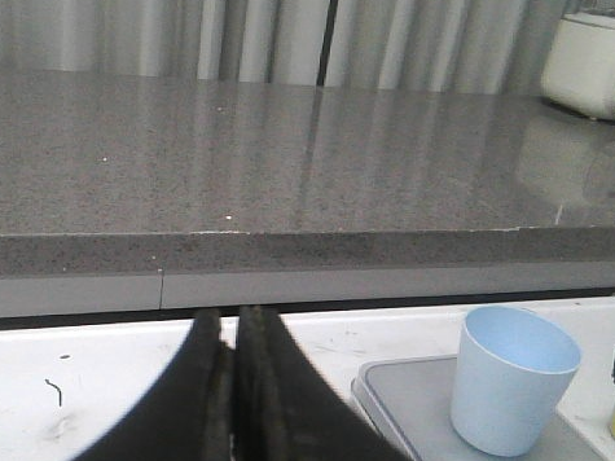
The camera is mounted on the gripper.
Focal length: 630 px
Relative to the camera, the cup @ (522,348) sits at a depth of 0.448 meters.
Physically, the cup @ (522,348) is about 0.101 meters in length.
